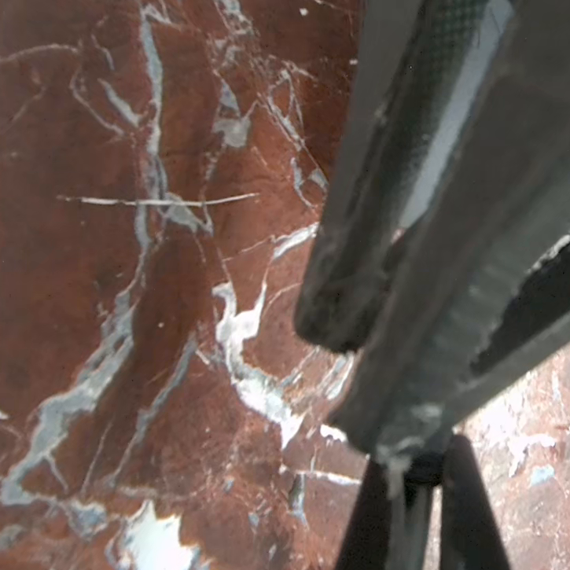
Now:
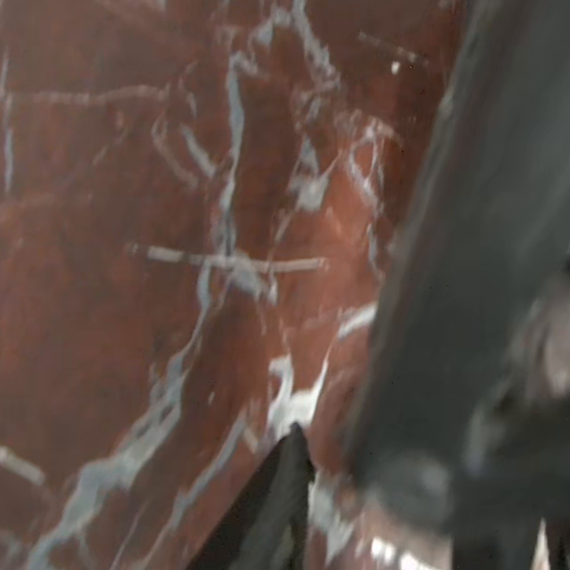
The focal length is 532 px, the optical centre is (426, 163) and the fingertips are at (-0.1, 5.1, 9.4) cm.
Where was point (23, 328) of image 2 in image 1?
out of view
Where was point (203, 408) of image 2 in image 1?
[154, 335]
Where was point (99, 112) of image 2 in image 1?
[13, 71]
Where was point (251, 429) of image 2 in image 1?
[201, 348]
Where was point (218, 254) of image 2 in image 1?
[151, 197]
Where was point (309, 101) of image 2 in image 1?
[224, 48]
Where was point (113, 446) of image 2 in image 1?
[71, 380]
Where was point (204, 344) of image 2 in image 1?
[148, 279]
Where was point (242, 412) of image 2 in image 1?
[191, 334]
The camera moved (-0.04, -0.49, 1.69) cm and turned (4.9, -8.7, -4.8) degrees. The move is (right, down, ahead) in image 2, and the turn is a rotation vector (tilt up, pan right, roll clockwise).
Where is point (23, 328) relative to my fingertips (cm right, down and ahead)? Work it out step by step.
In image 1: out of view, so can't triangulate
Depth by eye ≈ 11.1 cm
Right of the camera ≈ -8.5 cm
Down from the camera ≈ 3.2 cm
Offset = (right, down, depth) − fingertips = (-8.5, 3.2, 11.1) − (-0.1, 5.1, 9.4) = (-8.4, -1.9, 1.7) cm
Would closing now pinch that exact spot? no
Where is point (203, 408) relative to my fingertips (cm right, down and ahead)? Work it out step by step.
In image 1: (154, 335)
Lens distortion: small
With the camera's turn undone = (154, 335) rotated by (-4.9, 8.7, 4.8) degrees = (229, 354)
Disparity in y = 354 − 408 = -54 px
Pixels from centre = 354 − 163 = 191 px
Depth = (focal length × move down − pixels from centre × move ahead) / disparity = (532 × (-0.49) − 191 × 1.69) / (-54) = (-260.68 − 322.79) / (-54) = -583.47 / (-54) = 10.8 cm
Right of the camera ≈ -4.6 cm
Down from the camera ≈ 4.7 cm
Offset = (right, down, depth) − fingertips = (-4.6, 4.7, 10.8) − (-0.1, 5.1, 9.4) = (-4.5, -0.4, 1.4) cm
Would closing now pinch that exact spot? maybe
